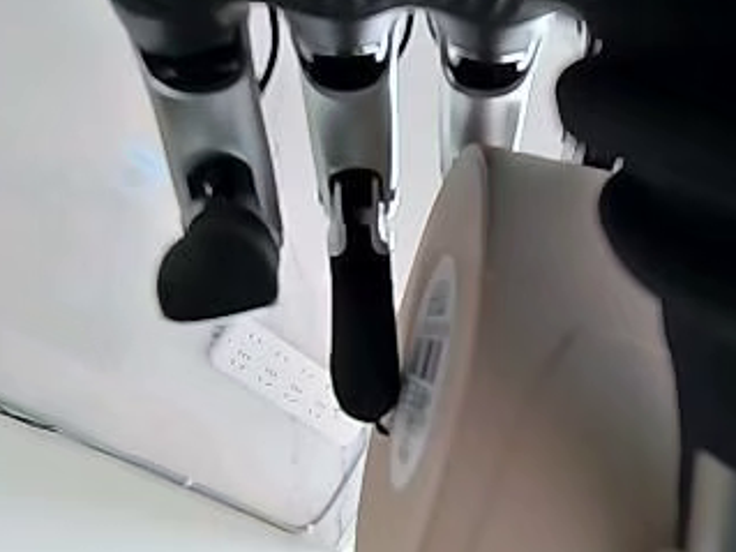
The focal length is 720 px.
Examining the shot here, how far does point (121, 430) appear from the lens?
80.2 centimetres

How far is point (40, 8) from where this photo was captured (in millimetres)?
738

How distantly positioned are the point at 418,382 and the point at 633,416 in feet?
0.116

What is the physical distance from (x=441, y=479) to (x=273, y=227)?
0.064 m

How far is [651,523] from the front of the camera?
82mm

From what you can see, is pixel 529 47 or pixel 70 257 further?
pixel 70 257

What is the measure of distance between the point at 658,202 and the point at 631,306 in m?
0.035

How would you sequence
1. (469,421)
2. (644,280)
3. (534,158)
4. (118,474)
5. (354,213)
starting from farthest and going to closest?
(118,474) > (354,213) > (534,158) > (469,421) > (644,280)

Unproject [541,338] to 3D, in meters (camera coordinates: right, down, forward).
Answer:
(0.022, 0.008, 0.088)

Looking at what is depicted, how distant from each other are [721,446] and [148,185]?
0.779m

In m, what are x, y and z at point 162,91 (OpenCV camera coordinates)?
(-0.029, -0.026, 0.112)

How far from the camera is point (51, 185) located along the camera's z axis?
0.757 meters

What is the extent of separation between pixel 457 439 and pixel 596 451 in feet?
0.057

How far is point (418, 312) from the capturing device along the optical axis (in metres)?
0.120

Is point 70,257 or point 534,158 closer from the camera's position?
point 534,158

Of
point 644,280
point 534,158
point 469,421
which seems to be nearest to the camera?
point 644,280

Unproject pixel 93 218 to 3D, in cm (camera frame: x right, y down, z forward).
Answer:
(-27.0, -5.2, 77.2)

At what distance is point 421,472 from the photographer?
0.095 meters

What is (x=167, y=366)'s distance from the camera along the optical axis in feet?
2.667

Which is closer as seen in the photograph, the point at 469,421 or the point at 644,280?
the point at 644,280

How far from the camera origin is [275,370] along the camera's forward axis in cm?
84.0

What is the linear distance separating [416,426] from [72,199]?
2.390ft

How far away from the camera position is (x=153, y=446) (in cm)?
81.5
